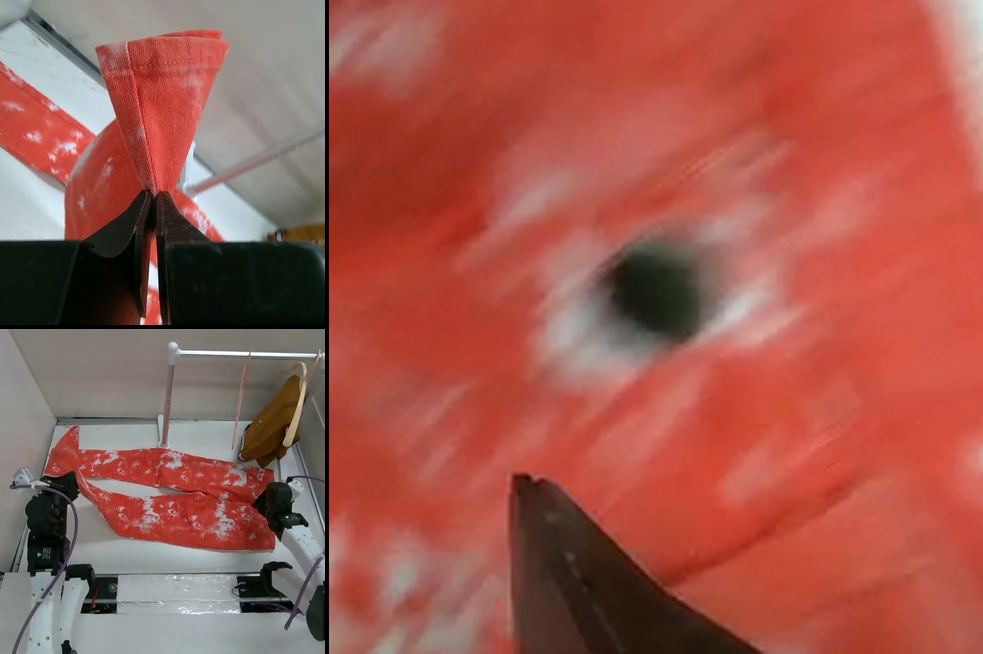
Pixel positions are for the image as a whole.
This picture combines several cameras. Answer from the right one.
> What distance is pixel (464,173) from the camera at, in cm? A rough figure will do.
About 21 centimetres
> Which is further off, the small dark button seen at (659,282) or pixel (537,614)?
The small dark button seen at (659,282)
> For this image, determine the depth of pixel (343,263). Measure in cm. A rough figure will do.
About 21 centimetres
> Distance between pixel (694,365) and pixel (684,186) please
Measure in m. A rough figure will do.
About 0.03 metres
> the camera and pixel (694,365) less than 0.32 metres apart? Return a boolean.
True
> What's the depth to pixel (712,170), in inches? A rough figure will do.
About 8 inches
